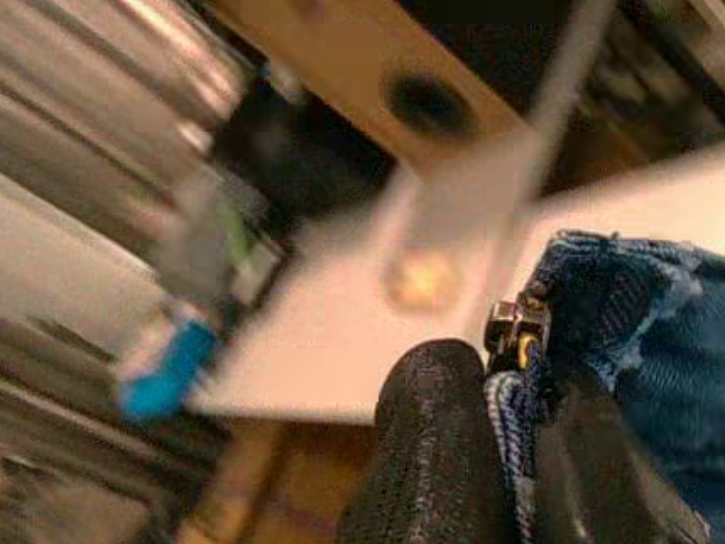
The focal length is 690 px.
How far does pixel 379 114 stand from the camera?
85.0 centimetres

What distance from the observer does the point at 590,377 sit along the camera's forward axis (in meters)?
0.076

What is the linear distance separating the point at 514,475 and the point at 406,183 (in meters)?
0.907

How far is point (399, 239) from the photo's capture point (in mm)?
883

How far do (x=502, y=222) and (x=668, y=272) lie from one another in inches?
24.64

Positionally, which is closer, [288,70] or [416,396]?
[416,396]

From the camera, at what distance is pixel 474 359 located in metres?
0.080

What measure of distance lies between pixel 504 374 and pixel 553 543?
0.077 feet

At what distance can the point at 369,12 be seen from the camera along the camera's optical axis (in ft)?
2.353

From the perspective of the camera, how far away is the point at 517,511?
0.207ft

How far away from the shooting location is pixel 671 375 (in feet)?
0.362

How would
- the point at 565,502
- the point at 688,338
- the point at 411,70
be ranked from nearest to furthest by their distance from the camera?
the point at 565,502
the point at 688,338
the point at 411,70

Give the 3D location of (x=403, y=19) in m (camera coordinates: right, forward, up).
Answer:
(0.041, 0.697, 0.251)

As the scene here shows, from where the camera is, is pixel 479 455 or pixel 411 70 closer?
pixel 479 455

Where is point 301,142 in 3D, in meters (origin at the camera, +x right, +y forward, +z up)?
(-0.079, 0.927, 0.169)

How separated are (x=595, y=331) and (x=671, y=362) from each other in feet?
0.073

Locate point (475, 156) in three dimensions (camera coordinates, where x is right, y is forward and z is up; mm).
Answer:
(137, 826, 139)

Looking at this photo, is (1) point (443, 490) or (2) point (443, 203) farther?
(2) point (443, 203)

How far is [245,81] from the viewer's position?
1021 mm

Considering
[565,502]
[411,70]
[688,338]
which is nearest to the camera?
[565,502]

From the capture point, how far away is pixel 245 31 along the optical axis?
82.5 cm

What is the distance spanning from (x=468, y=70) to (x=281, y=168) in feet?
1.296

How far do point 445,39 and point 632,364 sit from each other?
2.146 ft
